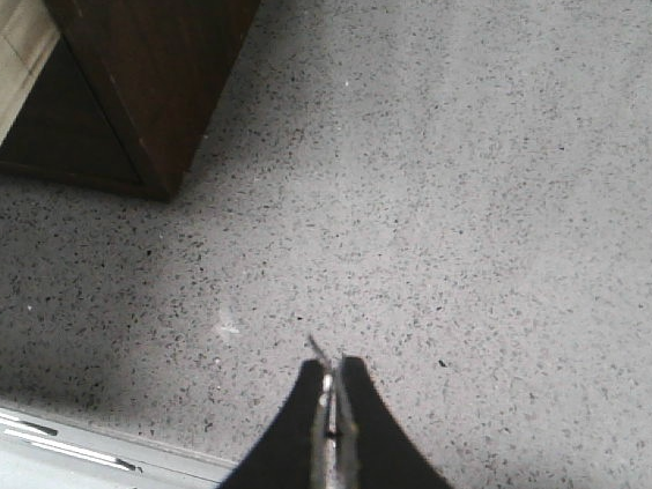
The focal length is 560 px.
[INFO] larger camera distance pixel column 526, row 450 or pixel column 215, row 190: pixel column 215, row 190
[INFO] pixel column 215, row 50 depth value (inches): 13.2
[INFO] depth to pixel column 289, row 46 (inches): 14.9
[INFO] estimated depth of pixel column 79, row 162 (inches): 11.9
[INFO] depth reading for pixel column 2, row 229 (inches): 12.6
